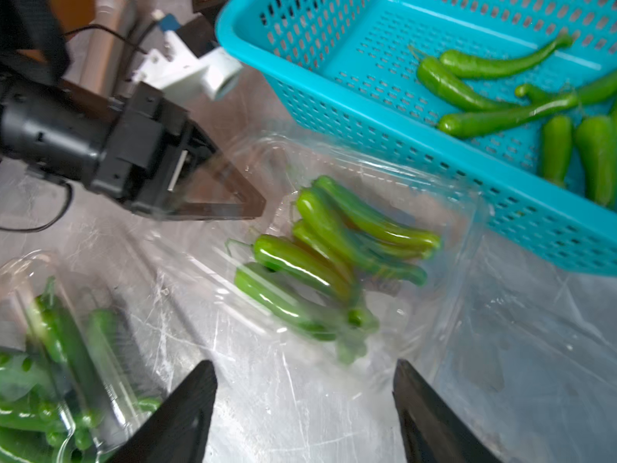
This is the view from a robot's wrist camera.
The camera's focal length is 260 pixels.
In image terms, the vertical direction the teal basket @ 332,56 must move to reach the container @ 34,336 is down.
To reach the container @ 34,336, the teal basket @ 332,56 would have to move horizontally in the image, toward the left.
